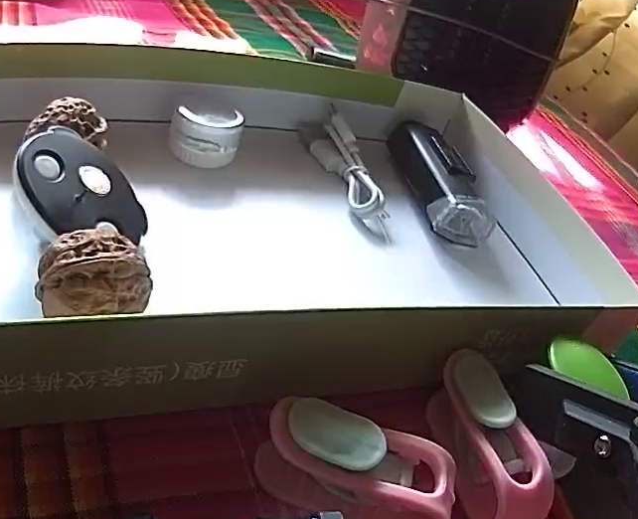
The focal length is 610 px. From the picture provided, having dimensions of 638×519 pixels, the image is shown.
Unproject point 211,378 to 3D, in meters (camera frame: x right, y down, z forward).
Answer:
(-0.024, 0.027, 0.135)

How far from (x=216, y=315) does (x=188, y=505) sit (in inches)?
1.73

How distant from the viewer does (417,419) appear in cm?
16.9

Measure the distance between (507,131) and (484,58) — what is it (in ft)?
0.190

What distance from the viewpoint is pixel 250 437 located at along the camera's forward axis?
14.5cm

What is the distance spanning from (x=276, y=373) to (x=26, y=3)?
31.3 cm

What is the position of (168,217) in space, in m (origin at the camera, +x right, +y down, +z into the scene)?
(-0.049, -0.015, 0.199)

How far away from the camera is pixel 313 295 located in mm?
192

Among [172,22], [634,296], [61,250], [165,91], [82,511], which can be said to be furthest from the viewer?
[172,22]

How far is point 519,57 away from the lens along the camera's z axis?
1.065 ft

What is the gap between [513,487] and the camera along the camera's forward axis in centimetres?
13.4

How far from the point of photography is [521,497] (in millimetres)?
134

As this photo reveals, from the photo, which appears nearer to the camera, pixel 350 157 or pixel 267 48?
pixel 350 157

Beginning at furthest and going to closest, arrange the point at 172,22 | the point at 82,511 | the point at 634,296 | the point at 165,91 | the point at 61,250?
the point at 172,22, the point at 165,91, the point at 634,296, the point at 61,250, the point at 82,511

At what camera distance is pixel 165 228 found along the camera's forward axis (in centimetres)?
19.4

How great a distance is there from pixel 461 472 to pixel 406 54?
0.781ft

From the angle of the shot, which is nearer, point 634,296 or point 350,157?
point 634,296

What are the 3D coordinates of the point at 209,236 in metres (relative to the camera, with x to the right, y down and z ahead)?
(-0.035, -0.008, 0.198)

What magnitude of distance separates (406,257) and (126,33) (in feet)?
0.679

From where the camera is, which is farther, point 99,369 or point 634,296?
point 634,296

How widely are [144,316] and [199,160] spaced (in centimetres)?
12.3

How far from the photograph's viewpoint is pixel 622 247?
12.99 inches

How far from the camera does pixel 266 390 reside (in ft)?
0.478
